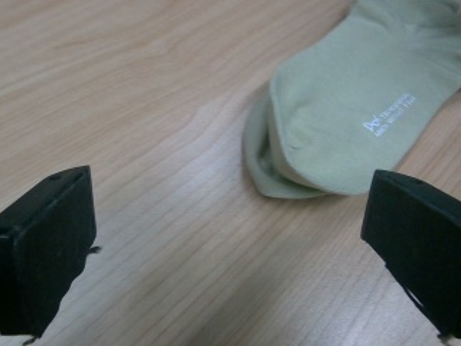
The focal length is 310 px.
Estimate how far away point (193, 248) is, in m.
0.137
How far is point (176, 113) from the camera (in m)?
0.175
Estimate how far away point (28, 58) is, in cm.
19.3
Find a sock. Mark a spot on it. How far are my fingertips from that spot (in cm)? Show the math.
Where the fingertips would meet: at (227, 194), depth ≈ 11.4 cm
Sock: at (355, 114), depth ≈ 17.5 cm
Ahead = object depth - fingertip depth = 17.5 - 11.4 = 6.1 cm
Right of the fingertips ≈ 7.7 cm
Down from the fingertips ≈ -4.0 cm
Straight-line distance = √(ahead² + right² + down²) = √(6.1² + 7.7² + (-4.0)²) = 10.6 cm
